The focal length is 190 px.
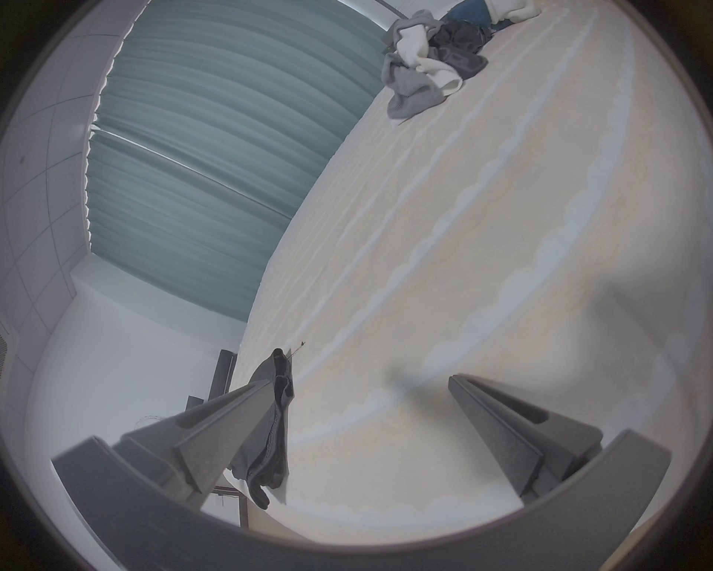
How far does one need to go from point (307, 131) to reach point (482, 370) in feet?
5.443

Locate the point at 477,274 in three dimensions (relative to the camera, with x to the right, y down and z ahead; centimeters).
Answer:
(7.0, -0.7, 10.0)

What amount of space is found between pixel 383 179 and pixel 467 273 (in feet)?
0.690

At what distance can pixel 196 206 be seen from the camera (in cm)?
133.6

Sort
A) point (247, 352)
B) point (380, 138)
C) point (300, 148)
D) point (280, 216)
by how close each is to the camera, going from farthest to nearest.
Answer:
point (280, 216), point (300, 148), point (247, 352), point (380, 138)

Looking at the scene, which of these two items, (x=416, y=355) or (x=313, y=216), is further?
(x=313, y=216)

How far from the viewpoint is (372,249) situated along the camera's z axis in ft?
0.671

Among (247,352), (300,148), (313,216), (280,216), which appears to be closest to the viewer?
(313,216)

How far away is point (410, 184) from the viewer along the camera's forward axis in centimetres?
19.0

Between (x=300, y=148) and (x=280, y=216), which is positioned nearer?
(x=300, y=148)

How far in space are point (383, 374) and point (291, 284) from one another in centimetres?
36.9

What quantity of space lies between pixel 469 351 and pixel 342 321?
0.434ft

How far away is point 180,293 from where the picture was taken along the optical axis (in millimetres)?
1867

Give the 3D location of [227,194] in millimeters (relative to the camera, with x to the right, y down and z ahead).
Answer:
(-1091, -774, 1348)

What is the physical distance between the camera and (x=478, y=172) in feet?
0.398

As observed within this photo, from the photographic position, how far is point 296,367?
0.812 feet

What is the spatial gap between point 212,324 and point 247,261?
1.040m

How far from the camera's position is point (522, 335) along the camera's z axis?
0.069 metres

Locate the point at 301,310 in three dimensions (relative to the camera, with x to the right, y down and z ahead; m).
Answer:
(-0.090, 0.041, 0.313)

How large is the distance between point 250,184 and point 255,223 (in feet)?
1.153

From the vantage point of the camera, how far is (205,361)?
184.3cm

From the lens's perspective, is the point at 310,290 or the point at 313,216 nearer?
the point at 310,290

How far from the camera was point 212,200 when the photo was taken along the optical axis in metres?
1.344
